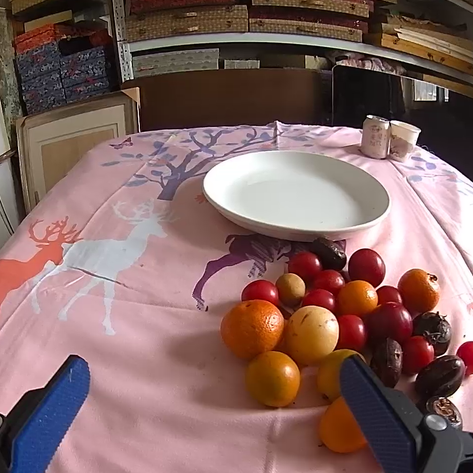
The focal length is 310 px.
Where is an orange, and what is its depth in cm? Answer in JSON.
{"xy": [252, 328], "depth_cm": 20.6}
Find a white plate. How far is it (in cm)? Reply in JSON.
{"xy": [280, 194], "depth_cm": 42.6}
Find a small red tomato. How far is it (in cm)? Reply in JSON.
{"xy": [417, 350], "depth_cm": 18.7}
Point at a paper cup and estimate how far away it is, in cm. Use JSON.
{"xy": [404, 133], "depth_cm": 51.6}
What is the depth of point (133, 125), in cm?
120.7
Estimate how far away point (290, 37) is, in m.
1.024
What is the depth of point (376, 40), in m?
0.943
